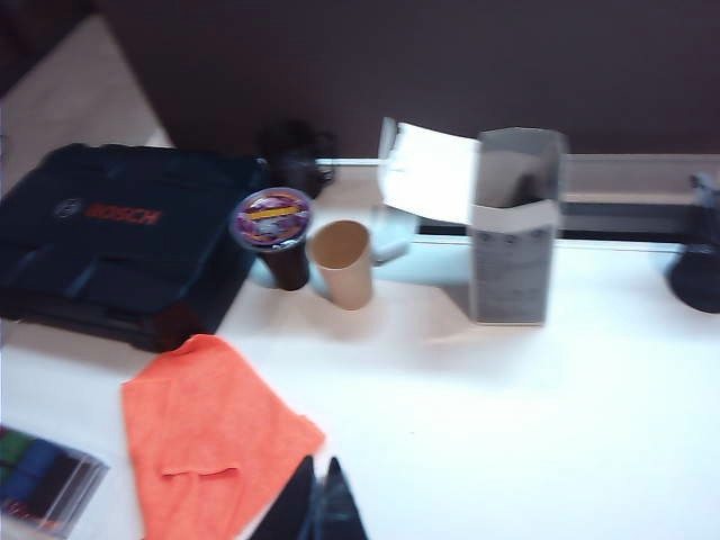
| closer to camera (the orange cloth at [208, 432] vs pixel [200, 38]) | the orange cloth at [208, 432] |
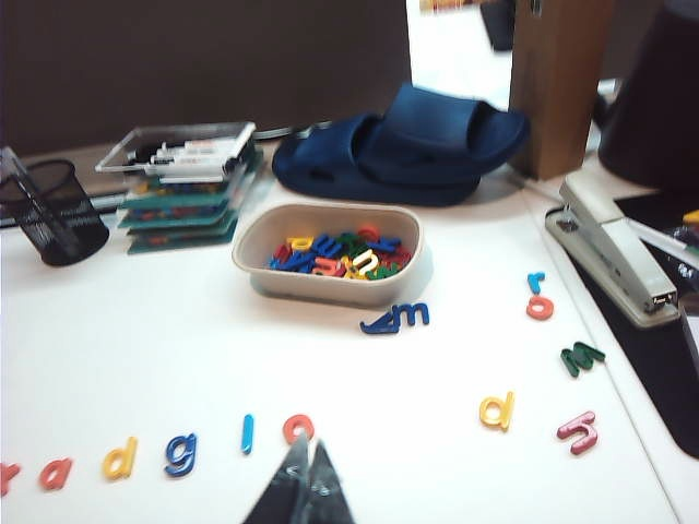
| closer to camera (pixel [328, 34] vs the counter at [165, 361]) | the counter at [165, 361] |
